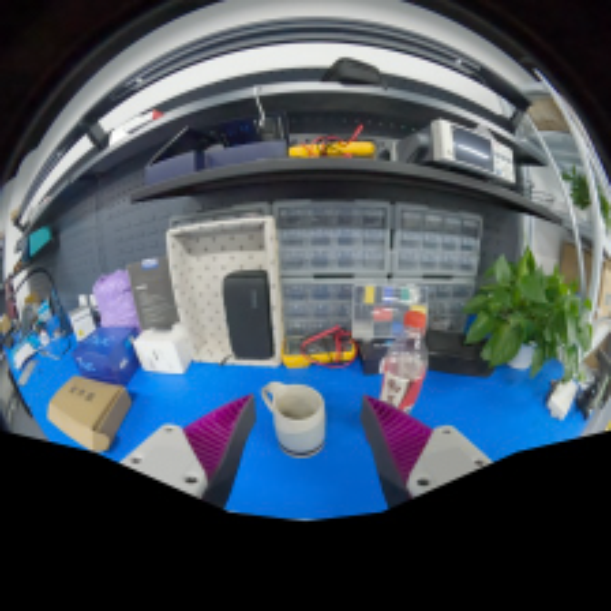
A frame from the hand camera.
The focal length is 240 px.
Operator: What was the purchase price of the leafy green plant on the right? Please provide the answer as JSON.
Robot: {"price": null, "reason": "The purchase price cannot be determined from the photo."}
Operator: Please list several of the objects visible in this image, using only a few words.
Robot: Mug, bottle, plant, boxes, storage drawers, shelf
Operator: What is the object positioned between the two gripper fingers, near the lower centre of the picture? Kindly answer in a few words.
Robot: A light-coloured mug
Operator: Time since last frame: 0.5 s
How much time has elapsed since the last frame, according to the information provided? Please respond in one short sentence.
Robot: The time elapsed since the last frame is 0.5 seconds.
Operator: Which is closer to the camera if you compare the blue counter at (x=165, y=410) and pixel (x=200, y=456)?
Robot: pixel (x=200, y=456)
